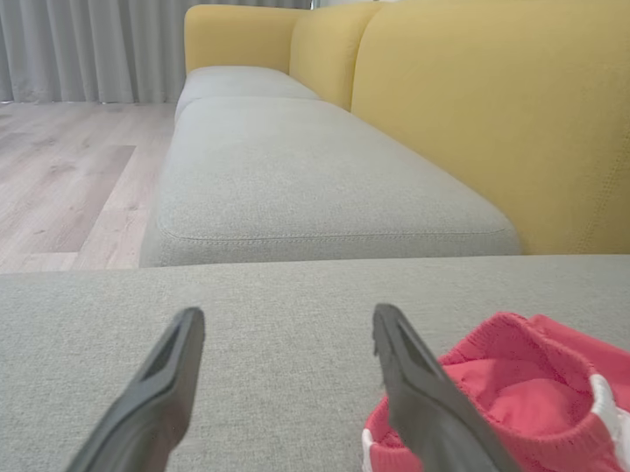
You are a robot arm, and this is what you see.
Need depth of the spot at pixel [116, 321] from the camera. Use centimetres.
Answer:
Close to 31 cm.
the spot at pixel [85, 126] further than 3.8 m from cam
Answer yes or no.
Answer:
No.
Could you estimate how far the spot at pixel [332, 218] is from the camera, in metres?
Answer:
Estimated at 0.61 m.
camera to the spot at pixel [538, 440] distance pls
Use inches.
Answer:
Around 7 in.
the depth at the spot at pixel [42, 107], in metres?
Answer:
Approximately 3.10 m.
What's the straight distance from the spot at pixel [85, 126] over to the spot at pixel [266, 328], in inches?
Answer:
They're about 108 in apart.
